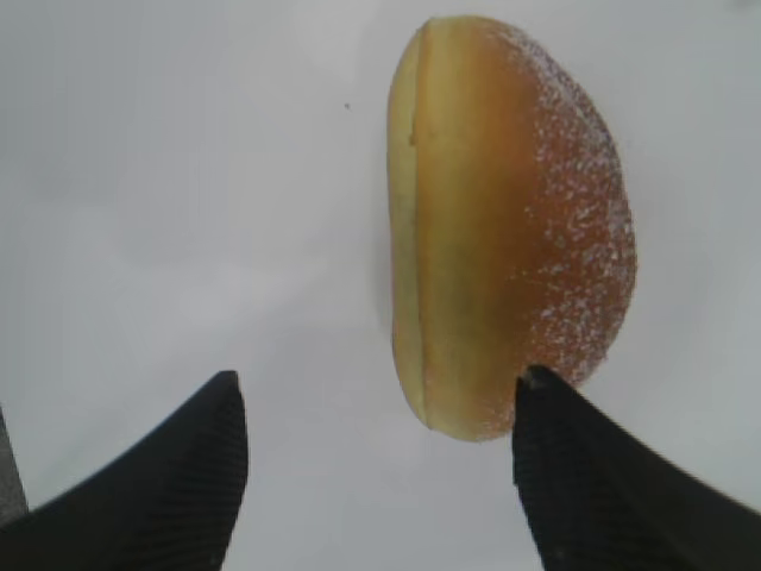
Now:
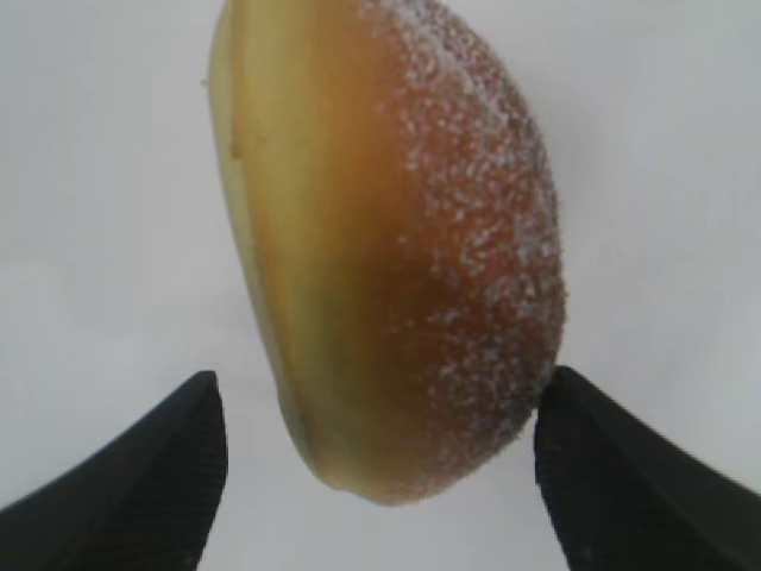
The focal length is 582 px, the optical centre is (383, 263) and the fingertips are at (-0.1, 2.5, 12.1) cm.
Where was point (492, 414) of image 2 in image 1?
[575, 354]
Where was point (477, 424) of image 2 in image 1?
[562, 361]
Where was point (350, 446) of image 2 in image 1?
[458, 377]
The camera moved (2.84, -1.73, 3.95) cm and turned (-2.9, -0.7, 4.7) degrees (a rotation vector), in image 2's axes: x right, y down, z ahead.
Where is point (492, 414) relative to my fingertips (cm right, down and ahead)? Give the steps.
Match in image 1: (575, 354)
Lens distortion: small
Corrected for the turn = (575, 354) rotated by (2.9, 0.7, -4.7) degrees = (587, 308)
Parallax in y = 308 − 414 = -106 px
Pixels from centre = 308 − 263 = 45 px
Depth = (focal length × move down − pixels from centre × move ahead) ÷ parallax = (582 × (-1.73) − 45 × 3.95) ÷ (-106) = (-1006.86 − 177.75) ÷ (-106) = -1184.61 ÷ (-106) = 11.2 cm
Right of the camera = (x − centre x) × depth ÷ focal length = (492 − 383) × 11.2 ÷ 582 = 2.1 cm
Down from the camera = (y − centre y) × depth ÷ focal length = (414 − 263) × 11.2 ÷ 582 = 2.9 cm
Offset = (right, down, depth) − fingertips = (2.1, 2.9, 11.2) − (-0.1, 2.5, 12.1) = (2.2, 0.4, -0.9) cm
Would closing now pinch that exact spot? maybe
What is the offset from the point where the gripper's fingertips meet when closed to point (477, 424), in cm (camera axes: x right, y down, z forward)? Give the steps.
Match in image 1: (562, 361)
Lens distortion: small
Corrected for the turn = (562, 361) rotated by (2.9, 0.7, -4.7) degrees = (575, 316)
Parallax in y = 316 − 424 = -108 px
Pixels from centre = 316 − 263 = 53 px
Depth = (focal length × move down − pixels from centre × move ahead) ÷ parallax = (582 × (-1.73) − 53 × 3.95) ÷ (-108) = (-1006.86 − 209.35) ÷ (-108) = -1216.21 ÷ (-108) = 11.3 cm
Right of the camera = (x − centre x) × depth ÷ focal length = (477 − 383) × 11.3 ÷ 582 = 1.8 cm
Down from the camera = (y − centre y) × depth ÷ focal length = (424 − 263) × 11.3 ÷ 582 = 3.1 cm
Offset = (right, down, depth) − fingertips = (1.8, 3.1, 11.3) − (-0.1, 2.5, 12.1) = (1.9, 0.6, -0.8) cm
Would closing now pinch that exact spot? yes
